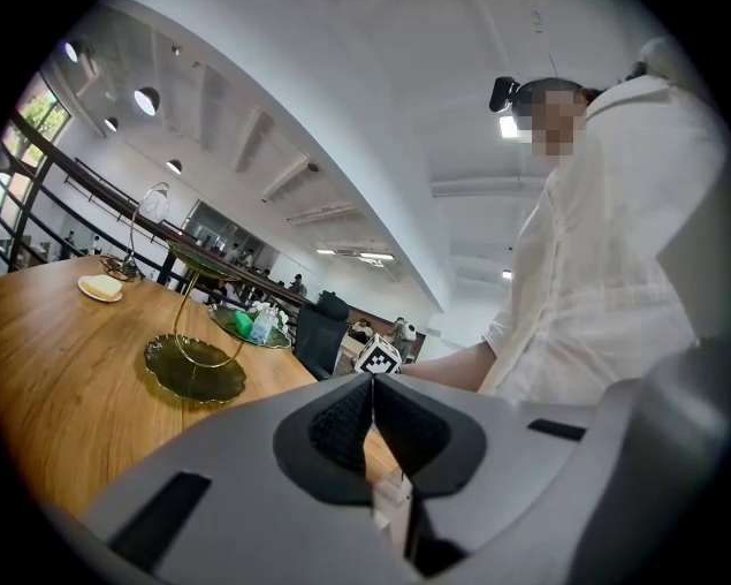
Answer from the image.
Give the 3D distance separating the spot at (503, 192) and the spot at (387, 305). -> 4.148 m or so.
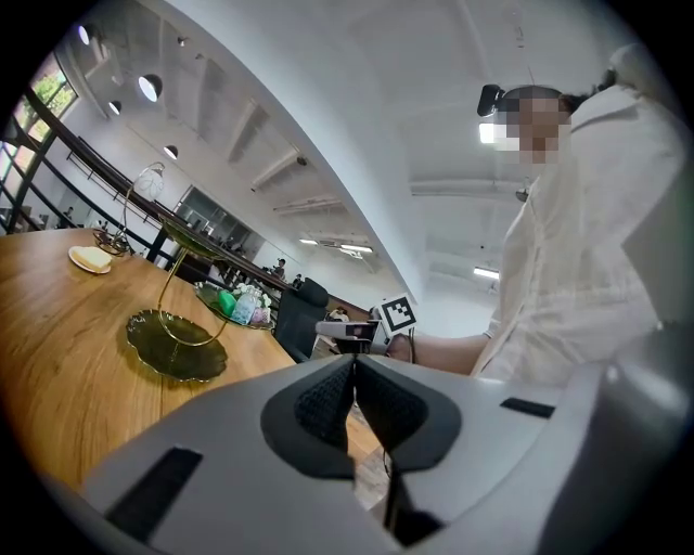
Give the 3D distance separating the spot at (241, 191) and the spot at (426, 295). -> 6.626 m or so.
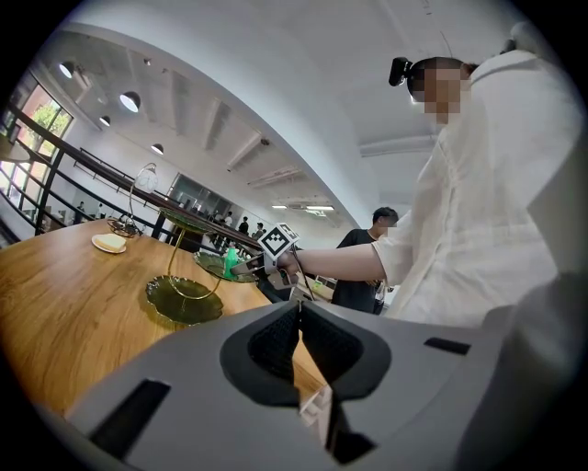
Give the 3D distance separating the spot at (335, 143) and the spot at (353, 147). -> 0.550 m or so.
